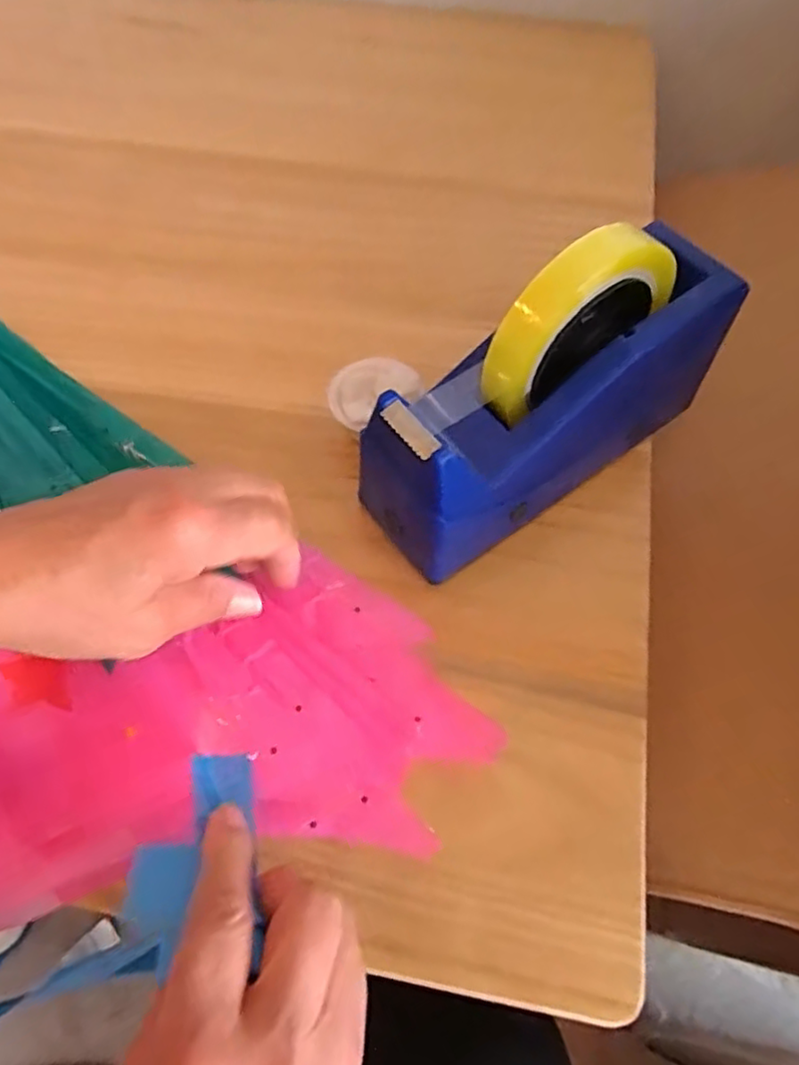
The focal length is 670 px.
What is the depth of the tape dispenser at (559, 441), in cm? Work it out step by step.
Endpoints: (372, 519), (730, 270)
True size: about 22.1 cm
Apparent size = sqrt((730 - 372)^2 + (519 - 270)^2) = 436 px
Distance = focal length * true size / apparent size = 670 * 22.1 / 436 = 34.0 cm
